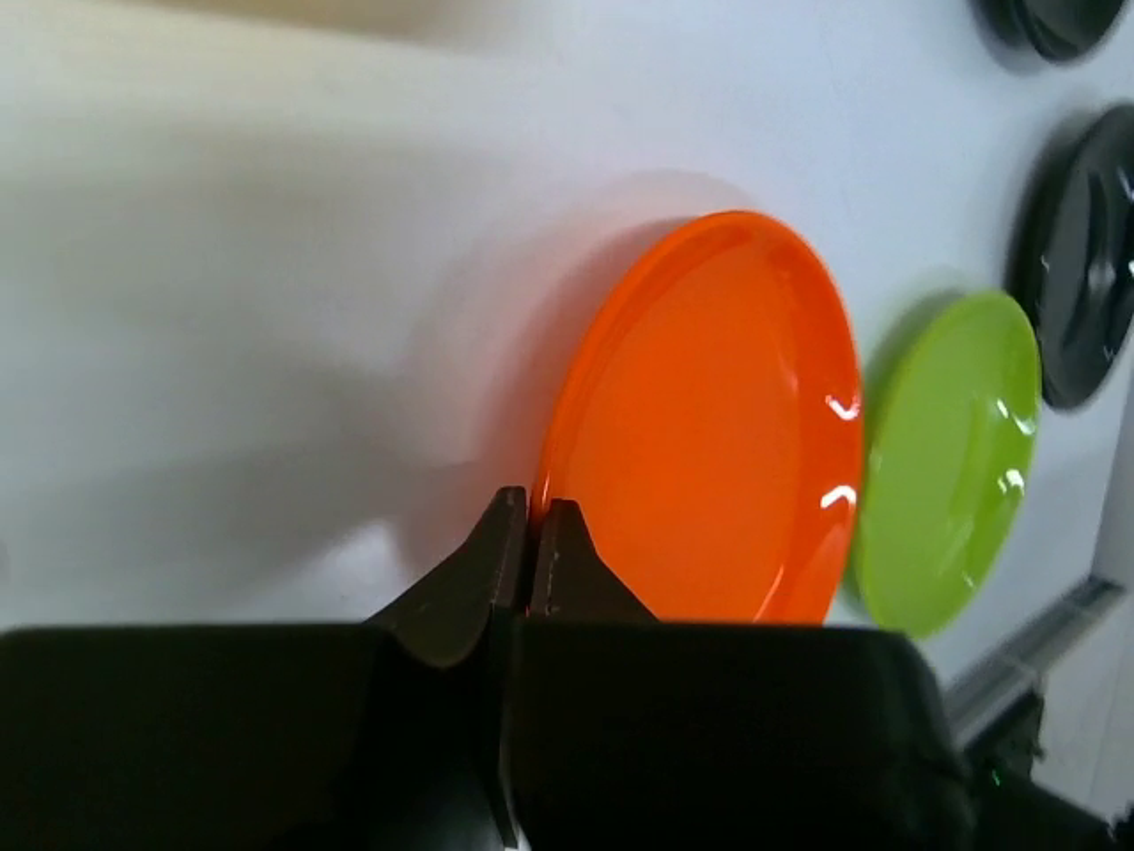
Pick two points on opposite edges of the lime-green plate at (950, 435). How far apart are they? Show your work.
True size ≈ 14.8 cm
Edge pixels: (927, 633), (967, 297)
Size in the image = √((967 − 927)² + (633 − 297)²) = 338 px
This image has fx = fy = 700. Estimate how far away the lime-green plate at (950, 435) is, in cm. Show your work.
Depth = focal length × true size / size in the image = 700 × 14.8 / 338 = 30.7 cm
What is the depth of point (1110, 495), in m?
0.56
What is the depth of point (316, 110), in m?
0.13
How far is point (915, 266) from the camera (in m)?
0.27
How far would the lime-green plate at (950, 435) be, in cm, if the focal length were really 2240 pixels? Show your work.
Depth = focal length × true size / size in the image = 2240 × 14.8 / 338 = 98.1 cm
